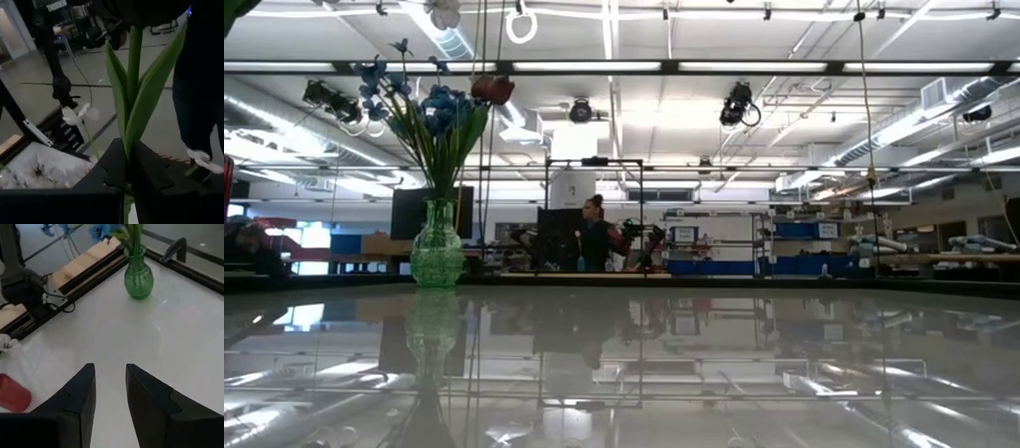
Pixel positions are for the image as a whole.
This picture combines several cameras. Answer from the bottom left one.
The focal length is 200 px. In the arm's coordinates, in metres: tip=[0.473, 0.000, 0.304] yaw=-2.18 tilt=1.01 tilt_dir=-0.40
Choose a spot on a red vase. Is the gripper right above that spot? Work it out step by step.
Red vase: at (7, 392)
Spot straight below the gripper: (154, 446)
Error right in the image ≈ -0.263 m
Error up in the image ≈ 0.092 m
Image right, in the arm's axes = (cos(yaw), sin(yaw)) = (cos(-2.18), sin(-2.18)) = (-0.572, -0.820)
Image up, in the arm's axes = (-sin(yaw), cos(yaw)) = (0.820, -0.572)
Move = error right · image right + error up · image up = -0.263 · (-0.572, -0.820) + 0.092 · (0.820, -0.572) = (0.226, 0.163) m
Target = tip + move = (0.473, 0.000) + (0.226, 0.163) = (0.699, 0.163) m
Distance to move = √(0.226² + 0.163²) = 0.279 m
Lined up (within 0.02 m)? 0.279 ≥ 0.02, so no
